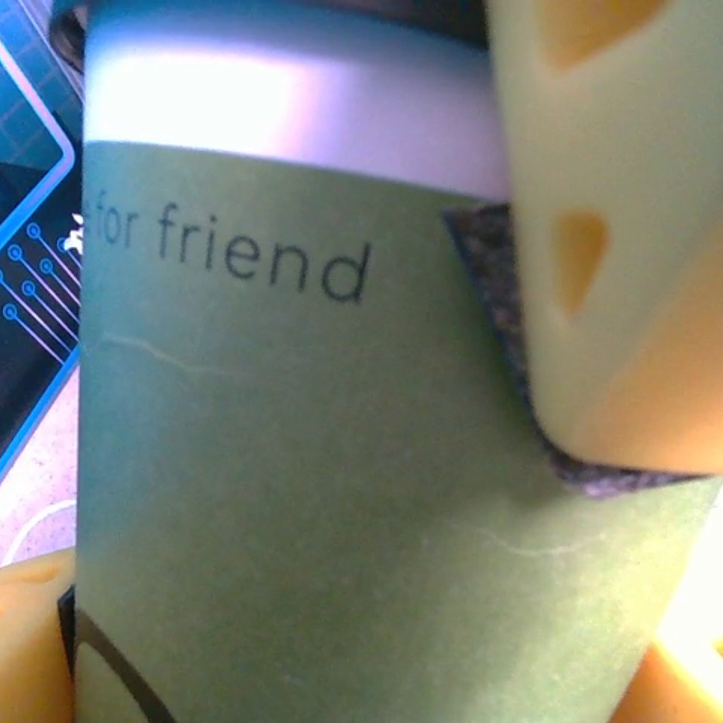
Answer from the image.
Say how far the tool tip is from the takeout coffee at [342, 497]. 52 mm
